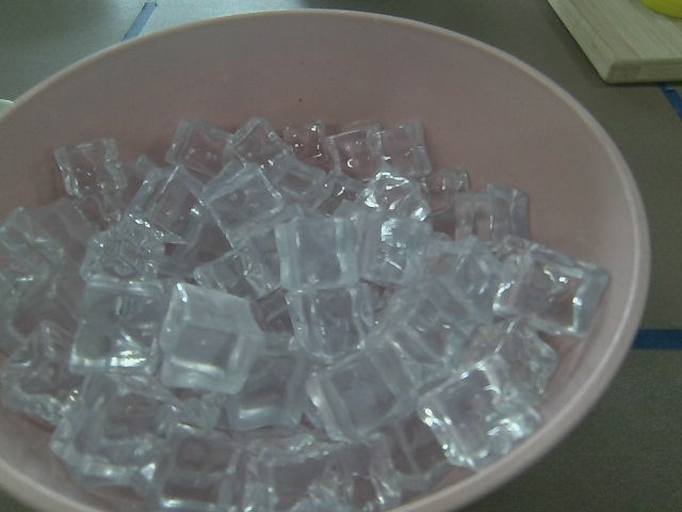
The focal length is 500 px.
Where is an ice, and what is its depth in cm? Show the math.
Position in the image: (211, 336)
Edge pixels: (200, 390), (221, 293)
Apparent size = √((221 - 200)² + (390 - 293)²) = 99 px
Real size ≈ 2.6 cm
Distance from the camera = focal length · real size / apparent size = 500 · 2.6 / 99 = 13.1 cm
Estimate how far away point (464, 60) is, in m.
0.184
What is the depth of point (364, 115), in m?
0.216
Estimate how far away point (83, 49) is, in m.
0.380
